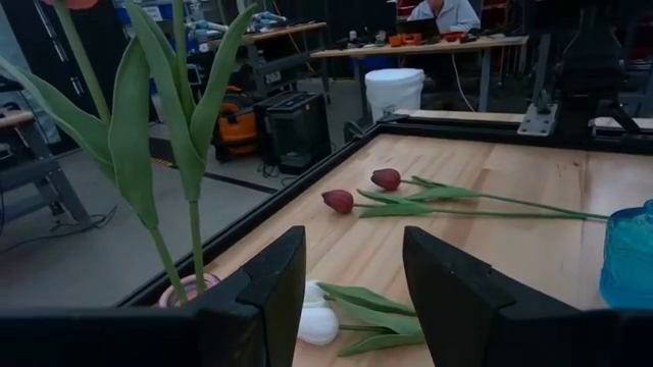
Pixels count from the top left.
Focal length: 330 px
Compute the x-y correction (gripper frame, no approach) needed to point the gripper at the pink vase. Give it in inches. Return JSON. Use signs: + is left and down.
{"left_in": 3.6, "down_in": 2.5}
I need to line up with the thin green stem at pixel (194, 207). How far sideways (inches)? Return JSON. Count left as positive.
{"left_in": 3.2}
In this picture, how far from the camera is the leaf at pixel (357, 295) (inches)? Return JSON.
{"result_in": 12.9}
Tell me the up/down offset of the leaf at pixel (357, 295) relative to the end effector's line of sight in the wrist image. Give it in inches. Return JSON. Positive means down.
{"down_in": 6.2}
